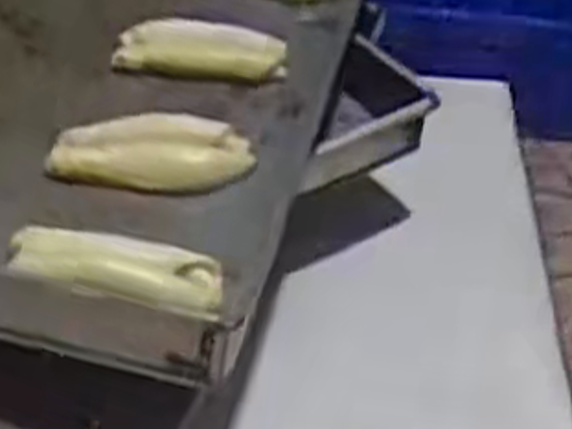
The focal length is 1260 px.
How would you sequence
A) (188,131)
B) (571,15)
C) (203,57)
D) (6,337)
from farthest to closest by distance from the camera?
(571,15) → (203,57) → (188,131) → (6,337)

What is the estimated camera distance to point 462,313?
2.959ft

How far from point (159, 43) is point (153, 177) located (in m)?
0.112

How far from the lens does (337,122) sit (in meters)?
0.845

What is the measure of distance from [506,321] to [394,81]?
0.202m

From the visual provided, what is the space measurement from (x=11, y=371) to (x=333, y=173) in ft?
0.798

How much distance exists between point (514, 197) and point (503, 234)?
0.033m

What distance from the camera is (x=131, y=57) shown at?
0.755m

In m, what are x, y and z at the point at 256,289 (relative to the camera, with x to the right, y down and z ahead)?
(-0.015, 0.037, 0.620)

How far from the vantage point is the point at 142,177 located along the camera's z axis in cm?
66.6

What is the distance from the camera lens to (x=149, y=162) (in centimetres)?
66.5

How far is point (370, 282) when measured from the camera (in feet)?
2.810

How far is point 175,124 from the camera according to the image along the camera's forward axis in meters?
0.666

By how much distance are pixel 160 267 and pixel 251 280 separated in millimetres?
46

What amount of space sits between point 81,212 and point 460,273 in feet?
0.980

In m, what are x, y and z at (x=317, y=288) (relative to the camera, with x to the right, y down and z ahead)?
(0.019, 0.047, 0.829)

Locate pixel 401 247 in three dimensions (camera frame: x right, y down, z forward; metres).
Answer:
(0.075, 0.021, 0.847)

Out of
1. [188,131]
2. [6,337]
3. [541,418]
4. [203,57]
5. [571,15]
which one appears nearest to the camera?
[6,337]

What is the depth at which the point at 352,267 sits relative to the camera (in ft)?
2.756

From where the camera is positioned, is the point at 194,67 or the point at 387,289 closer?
the point at 194,67

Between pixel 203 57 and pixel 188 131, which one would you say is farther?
pixel 203 57

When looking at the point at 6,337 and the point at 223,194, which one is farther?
the point at 223,194

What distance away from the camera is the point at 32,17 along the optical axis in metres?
0.800
